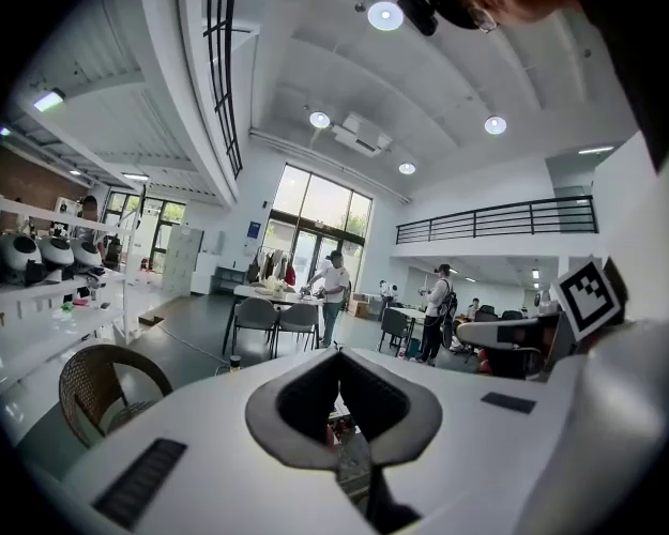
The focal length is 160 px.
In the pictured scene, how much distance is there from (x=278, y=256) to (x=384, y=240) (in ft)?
12.81

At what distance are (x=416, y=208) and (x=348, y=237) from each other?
287.0 centimetres

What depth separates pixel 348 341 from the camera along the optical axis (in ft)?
9.34

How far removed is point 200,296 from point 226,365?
303.7 centimetres

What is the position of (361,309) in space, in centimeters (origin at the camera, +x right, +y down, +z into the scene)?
(83.7, 133.0, 494.5)

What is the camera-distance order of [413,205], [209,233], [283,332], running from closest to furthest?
1. [283,332]
2. [209,233]
3. [413,205]

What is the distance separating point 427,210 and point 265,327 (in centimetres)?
593.8

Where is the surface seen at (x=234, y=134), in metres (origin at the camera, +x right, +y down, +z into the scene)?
(-2.225, -2.977, 2.672)

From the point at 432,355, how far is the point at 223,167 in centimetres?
501.7

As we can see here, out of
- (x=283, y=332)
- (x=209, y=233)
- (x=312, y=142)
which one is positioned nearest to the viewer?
(x=283, y=332)

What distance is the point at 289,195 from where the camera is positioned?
16.048 ft

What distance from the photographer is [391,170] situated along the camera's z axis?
5.76 meters

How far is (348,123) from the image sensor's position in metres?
3.64

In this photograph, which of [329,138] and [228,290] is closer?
[228,290]

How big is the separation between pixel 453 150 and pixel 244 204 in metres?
6.72

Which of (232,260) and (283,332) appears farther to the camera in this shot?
(232,260)

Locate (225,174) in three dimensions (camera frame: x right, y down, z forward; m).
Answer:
(-2.162, -1.835, 2.601)

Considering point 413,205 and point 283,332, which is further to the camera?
point 413,205

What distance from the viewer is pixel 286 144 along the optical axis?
423.5cm

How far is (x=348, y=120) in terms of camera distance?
3.55 meters

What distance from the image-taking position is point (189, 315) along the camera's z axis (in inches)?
87.08

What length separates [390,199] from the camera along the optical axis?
617.1 cm

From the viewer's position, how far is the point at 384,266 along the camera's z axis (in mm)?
5989
